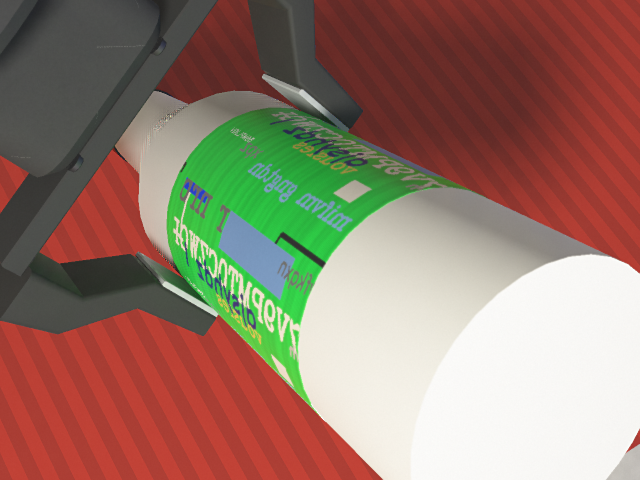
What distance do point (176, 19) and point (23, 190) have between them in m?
0.058

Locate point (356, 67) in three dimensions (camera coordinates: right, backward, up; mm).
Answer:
(18, -439, 84)

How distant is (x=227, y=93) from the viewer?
0.857 feet

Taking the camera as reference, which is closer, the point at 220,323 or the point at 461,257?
the point at 461,257

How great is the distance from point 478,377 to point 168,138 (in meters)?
0.132

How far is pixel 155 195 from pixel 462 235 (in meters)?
0.111

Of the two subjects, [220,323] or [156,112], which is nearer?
[156,112]

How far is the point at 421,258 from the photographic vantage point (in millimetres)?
163

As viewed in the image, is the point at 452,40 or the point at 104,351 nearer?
the point at 104,351

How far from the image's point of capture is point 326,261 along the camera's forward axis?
179 mm

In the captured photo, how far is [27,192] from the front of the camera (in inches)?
8.82

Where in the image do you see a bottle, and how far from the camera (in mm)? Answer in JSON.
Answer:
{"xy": [394, 293], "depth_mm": 161}

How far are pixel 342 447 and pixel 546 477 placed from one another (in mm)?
200

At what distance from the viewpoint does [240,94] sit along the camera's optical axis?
26.0 cm

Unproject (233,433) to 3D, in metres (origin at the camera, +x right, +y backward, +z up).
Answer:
(-0.035, -0.367, -0.079)

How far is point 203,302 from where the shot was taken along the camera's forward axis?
24.4cm

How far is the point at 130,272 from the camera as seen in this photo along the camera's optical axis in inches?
9.45

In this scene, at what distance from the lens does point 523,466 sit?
167 mm
